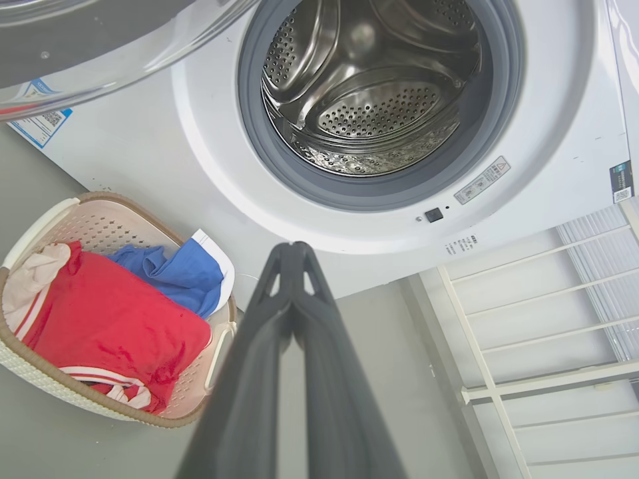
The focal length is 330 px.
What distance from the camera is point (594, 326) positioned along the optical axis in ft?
5.27

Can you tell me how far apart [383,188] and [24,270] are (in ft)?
1.67

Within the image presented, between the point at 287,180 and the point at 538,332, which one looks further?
the point at 538,332

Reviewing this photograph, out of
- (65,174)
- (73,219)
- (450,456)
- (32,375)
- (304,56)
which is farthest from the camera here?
(450,456)

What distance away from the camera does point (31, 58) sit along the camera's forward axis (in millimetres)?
229

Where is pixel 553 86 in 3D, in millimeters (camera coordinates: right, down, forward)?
(271, -178, 374)

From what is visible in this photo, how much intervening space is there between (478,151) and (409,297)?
156.5 centimetres

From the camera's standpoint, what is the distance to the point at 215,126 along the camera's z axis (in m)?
0.45

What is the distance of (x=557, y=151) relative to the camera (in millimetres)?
415

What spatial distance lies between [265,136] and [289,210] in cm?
13.1

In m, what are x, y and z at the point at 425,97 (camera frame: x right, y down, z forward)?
(0.249, -0.336, 0.771)

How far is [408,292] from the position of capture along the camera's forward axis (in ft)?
6.28

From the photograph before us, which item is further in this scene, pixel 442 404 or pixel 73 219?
pixel 442 404

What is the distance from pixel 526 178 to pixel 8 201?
740 millimetres

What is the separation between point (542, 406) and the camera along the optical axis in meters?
1.72

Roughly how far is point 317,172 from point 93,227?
0.34 meters

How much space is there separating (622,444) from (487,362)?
2.154 feet

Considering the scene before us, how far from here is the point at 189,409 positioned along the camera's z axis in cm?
43.0

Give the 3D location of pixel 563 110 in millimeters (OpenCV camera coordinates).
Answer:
(292, -155, 388)

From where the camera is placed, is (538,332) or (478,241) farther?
(538,332)

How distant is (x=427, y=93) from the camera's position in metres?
0.76

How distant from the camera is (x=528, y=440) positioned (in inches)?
68.84

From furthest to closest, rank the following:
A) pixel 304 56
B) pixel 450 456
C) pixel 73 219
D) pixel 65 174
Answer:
1. pixel 450 456
2. pixel 304 56
3. pixel 65 174
4. pixel 73 219
